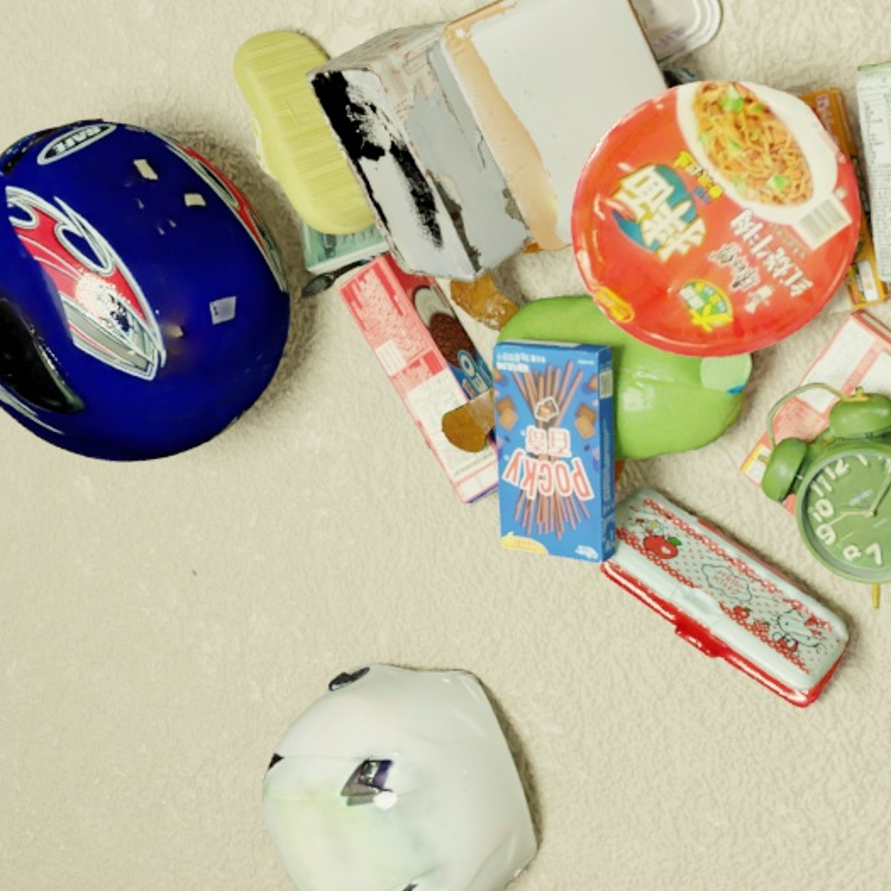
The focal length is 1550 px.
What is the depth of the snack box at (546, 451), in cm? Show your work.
Endpoints: (553, 342), (557, 557)
Real span ≈ 15.5 cm
Span in the image = sqrt((557 - 553)^2 + (557 - 342)^2) = 215 px
Depth = focal length * real span / span in the image = 1550 * 15.5 / 215 = 111.7 cm
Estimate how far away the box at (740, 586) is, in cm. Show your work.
Endpoints: (616, 521), (832, 678)
Real span ≈ 19.9 cm
Span in the image = sqrt((832 - 616)^2 + (678 - 521)^2) = 267 px
Depth = focal length * real span / span in the image = 1550 * 19.9 / 267 = 115.5 cm
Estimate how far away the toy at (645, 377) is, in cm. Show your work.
Endpoints: (445, 413), (726, 429)
Real span ≈ 21.0 cm
Span in the image = sqrt((726 - 445)^2 + (429 - 413)^2) = 281 px
Depth = focal length * real span / span in the image = 1550 * 21.0 / 281 = 115.8 cm
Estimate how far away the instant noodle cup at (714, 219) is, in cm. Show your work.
Endpoints: (568, 219), (862, 219)
Real span ≈ 19.8 cm
Span in the image = 862 - 568 = 294 px
Depth = focal length * real span / span in the image = 1550 * 19.8 / 294 = 104.4 cm
